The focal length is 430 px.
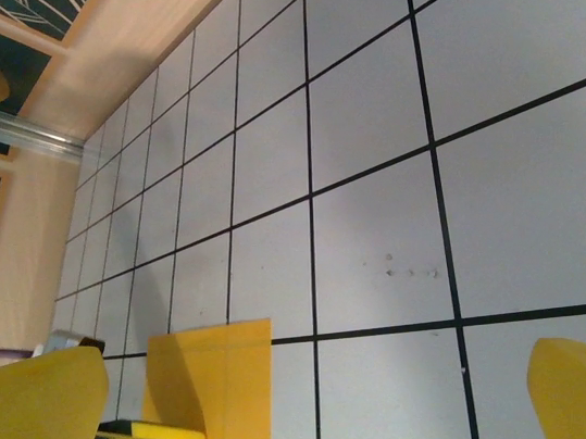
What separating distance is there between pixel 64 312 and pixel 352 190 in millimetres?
586

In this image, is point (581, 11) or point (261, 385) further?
point (261, 385)

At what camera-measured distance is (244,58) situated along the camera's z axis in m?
0.434

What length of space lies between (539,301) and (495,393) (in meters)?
0.047

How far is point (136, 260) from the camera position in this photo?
1.706 feet

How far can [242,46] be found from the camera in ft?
1.459

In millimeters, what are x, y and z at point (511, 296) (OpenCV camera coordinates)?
(101, 35, 196)

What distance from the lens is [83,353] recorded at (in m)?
0.089

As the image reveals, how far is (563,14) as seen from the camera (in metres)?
0.205

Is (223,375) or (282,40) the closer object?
(223,375)

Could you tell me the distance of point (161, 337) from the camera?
1.423ft

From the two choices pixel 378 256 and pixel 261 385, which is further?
pixel 261 385

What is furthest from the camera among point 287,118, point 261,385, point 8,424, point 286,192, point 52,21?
point 52,21

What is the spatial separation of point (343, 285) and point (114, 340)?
35.7cm

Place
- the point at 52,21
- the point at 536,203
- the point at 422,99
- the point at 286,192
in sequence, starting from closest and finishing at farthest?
the point at 536,203 < the point at 422,99 < the point at 286,192 < the point at 52,21

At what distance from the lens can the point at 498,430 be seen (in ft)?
0.619

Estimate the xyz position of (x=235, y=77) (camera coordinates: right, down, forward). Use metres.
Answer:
(-0.059, -0.146, 0.439)

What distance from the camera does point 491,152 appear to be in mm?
218

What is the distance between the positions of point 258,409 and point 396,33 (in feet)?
0.912

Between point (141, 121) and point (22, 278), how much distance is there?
1.272 feet

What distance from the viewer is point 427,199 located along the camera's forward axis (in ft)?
0.790

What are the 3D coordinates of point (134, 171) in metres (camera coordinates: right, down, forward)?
(-0.219, -0.067, 0.595)

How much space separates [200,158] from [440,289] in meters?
0.309
